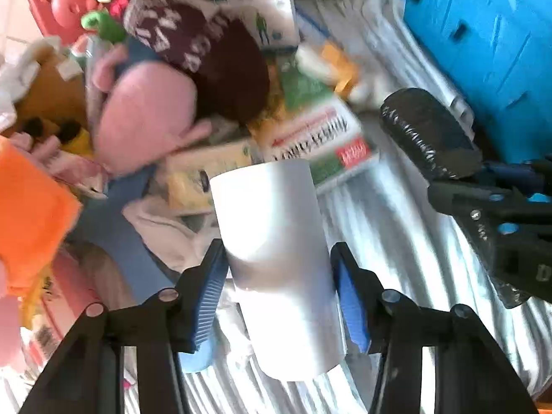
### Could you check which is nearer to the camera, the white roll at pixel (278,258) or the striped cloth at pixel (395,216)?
The white roll.

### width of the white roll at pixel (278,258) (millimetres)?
41 millimetres.

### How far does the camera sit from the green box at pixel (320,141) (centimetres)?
20.0 centimetres.

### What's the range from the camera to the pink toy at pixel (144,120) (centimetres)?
18.4 centimetres.

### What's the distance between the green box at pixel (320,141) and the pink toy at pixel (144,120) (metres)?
0.142 metres.

